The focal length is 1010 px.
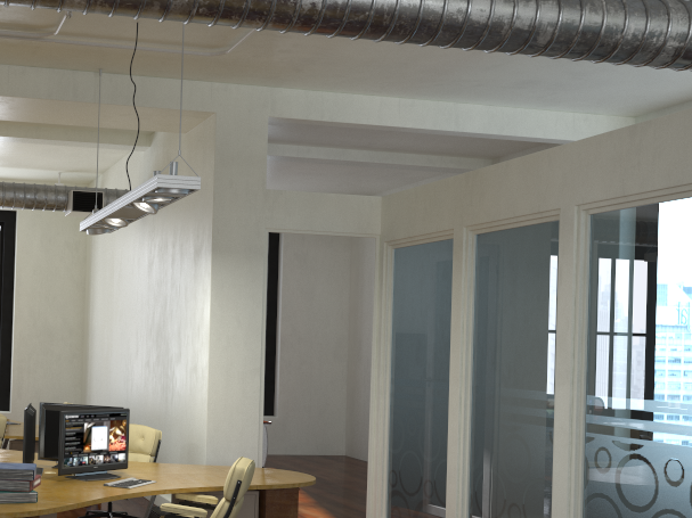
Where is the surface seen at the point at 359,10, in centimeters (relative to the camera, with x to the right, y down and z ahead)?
(5, -117, 503)

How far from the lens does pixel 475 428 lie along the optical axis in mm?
9041

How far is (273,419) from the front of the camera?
17399 millimetres

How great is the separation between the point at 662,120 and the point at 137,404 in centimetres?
740

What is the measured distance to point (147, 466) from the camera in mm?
8824

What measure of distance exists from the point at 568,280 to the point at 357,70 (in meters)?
3.04

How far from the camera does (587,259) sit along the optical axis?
7.89 meters

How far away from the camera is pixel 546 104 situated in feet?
37.2

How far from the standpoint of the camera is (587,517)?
7.69 metres

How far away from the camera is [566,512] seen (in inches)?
306

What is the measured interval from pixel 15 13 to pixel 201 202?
3113 mm

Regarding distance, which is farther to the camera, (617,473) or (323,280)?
(323,280)

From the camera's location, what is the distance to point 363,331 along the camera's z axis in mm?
17580

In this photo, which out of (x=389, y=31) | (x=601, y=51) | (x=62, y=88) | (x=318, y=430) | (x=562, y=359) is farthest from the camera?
(x=318, y=430)

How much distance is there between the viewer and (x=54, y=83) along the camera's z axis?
370 inches

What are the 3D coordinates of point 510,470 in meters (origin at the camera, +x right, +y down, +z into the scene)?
(1.28, 1.71, 8.56)

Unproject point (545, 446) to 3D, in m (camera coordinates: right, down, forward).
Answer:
(1.47, 1.44, 8.18)

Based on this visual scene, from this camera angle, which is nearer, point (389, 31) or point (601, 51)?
point (389, 31)

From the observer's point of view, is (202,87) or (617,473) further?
(202,87)

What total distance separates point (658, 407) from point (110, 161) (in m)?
9.14

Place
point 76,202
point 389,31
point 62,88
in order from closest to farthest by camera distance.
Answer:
1. point 389,31
2. point 62,88
3. point 76,202

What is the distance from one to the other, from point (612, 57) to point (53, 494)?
4.43 m

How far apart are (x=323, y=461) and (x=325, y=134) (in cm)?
628
